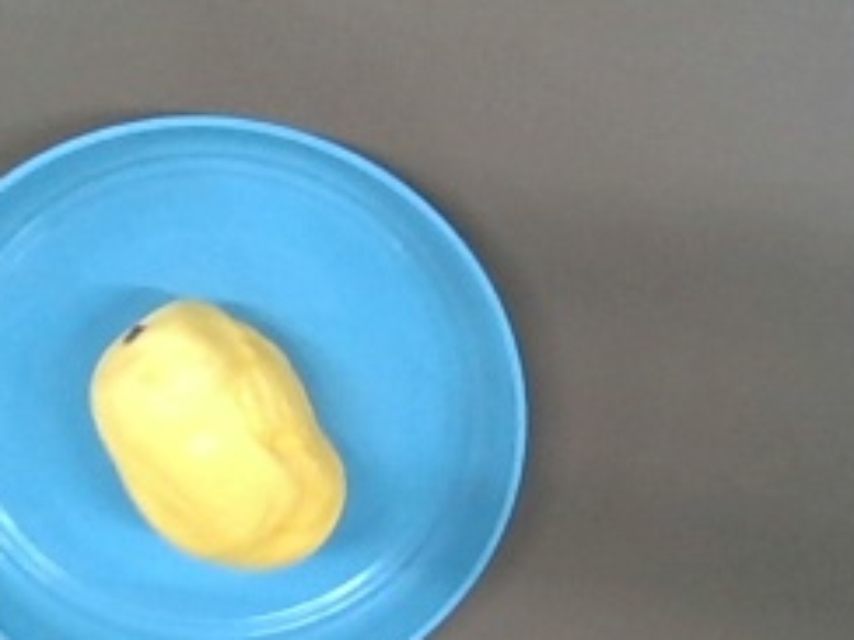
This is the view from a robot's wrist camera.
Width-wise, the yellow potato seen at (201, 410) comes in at 5.9 cm.
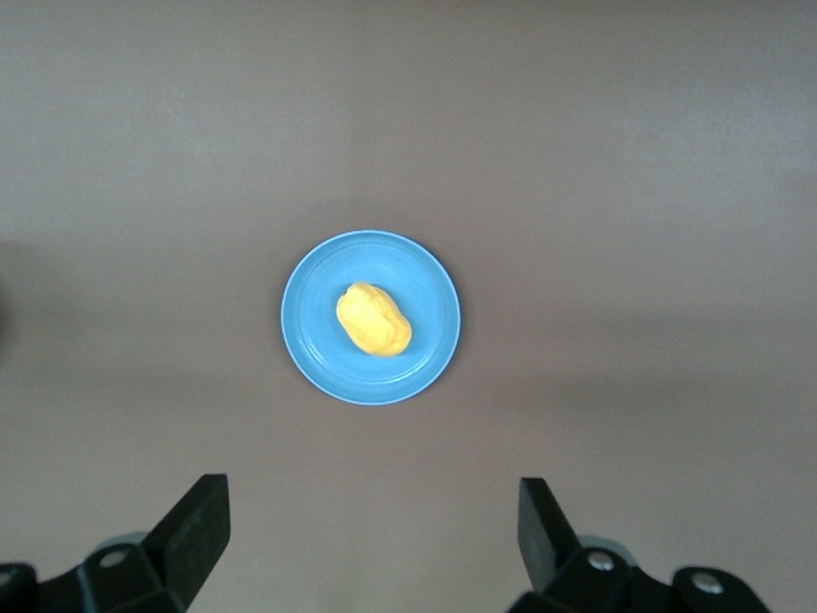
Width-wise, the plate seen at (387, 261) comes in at 19.9 cm.
